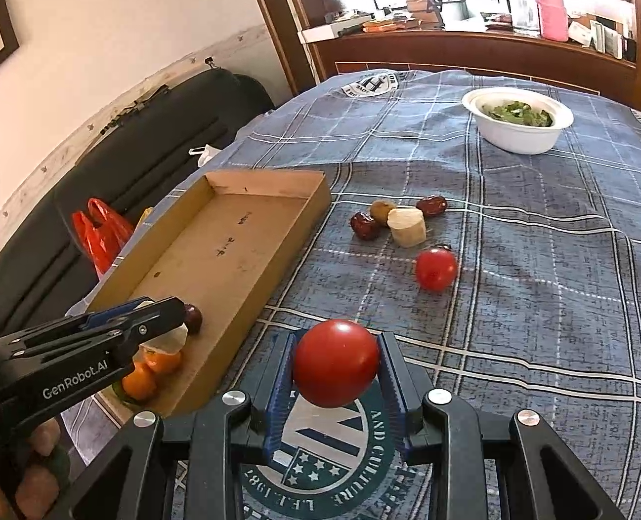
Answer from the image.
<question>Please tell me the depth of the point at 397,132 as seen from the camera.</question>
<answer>40.3 cm, roughly.</answer>
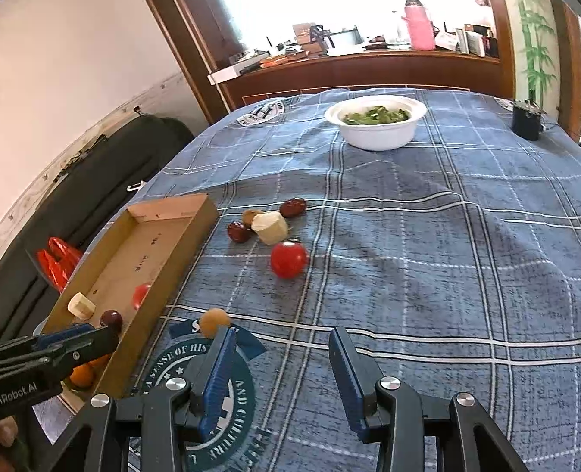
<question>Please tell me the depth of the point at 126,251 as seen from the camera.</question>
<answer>36.6 cm, roughly.</answer>
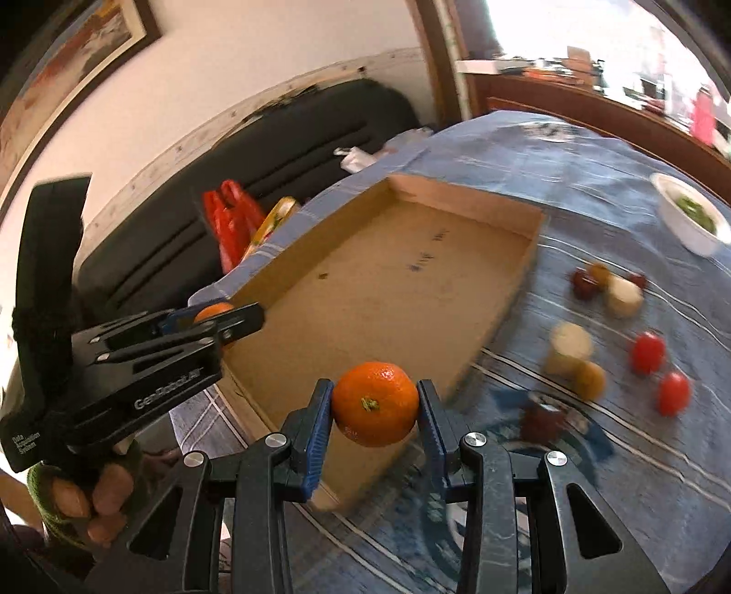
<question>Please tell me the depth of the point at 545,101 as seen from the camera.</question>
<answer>59.0 cm, roughly.</answer>
